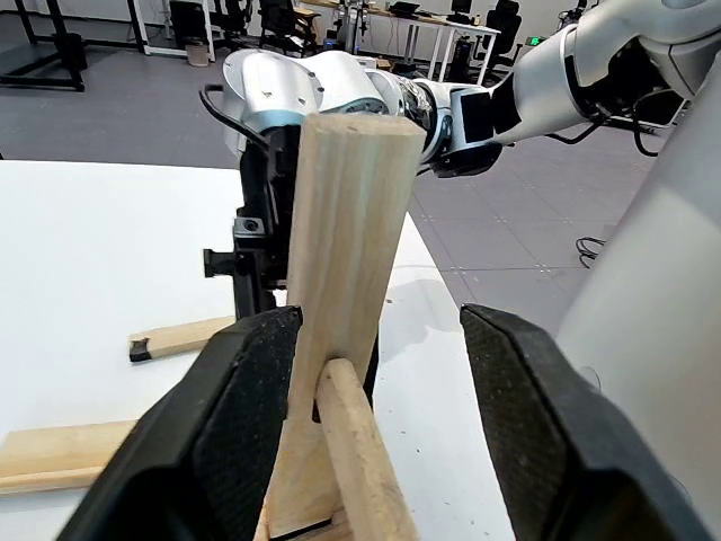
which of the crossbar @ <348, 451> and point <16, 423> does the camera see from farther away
Point <16, 423>.

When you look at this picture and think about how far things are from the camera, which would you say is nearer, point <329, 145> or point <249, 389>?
Point <249, 389>.

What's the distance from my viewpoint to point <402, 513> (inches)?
~4 in.

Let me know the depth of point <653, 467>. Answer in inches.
~2 in.

